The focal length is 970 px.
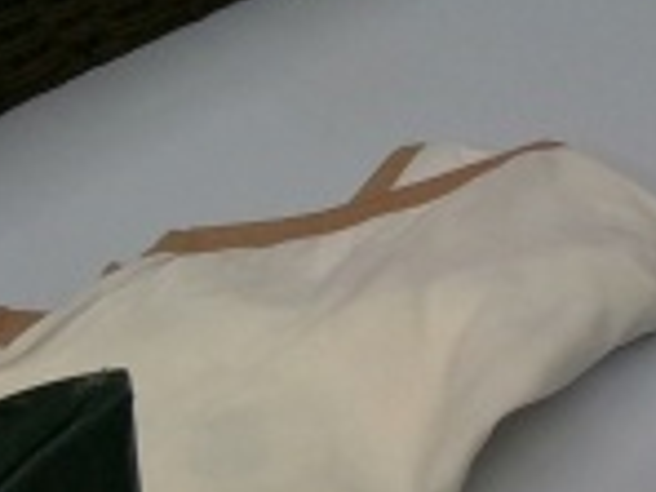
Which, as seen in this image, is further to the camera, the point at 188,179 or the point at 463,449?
the point at 188,179

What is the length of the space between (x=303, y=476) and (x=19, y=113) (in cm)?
23.6

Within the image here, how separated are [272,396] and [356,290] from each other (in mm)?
41

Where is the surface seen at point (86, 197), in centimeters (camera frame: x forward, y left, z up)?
(37.4, 8.4, 1.7)

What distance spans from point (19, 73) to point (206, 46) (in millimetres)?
74

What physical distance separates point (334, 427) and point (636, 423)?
83mm

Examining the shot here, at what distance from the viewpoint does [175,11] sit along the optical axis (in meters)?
0.45

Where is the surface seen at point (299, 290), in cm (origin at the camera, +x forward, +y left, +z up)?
(29.9, 0.7, -1.4)

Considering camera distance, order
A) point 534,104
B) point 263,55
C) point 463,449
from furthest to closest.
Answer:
point 263,55 → point 534,104 → point 463,449

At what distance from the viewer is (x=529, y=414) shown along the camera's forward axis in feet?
0.87

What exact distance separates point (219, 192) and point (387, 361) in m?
0.12

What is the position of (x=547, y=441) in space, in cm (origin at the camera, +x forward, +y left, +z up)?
(25.7, -6.0, -5.4)

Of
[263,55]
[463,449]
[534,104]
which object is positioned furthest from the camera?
[263,55]

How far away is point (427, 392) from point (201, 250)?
0.10 metres

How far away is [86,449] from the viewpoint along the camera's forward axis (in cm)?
8.1

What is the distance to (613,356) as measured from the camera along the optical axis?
0.27 m

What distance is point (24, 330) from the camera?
0.30 m

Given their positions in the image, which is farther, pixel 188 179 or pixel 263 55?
pixel 263 55

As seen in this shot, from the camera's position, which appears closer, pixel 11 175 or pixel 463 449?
pixel 463 449

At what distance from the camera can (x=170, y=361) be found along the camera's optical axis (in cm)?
29.0

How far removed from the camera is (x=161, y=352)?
29.3 centimetres

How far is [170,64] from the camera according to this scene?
43.4 cm

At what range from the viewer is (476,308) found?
0.27m
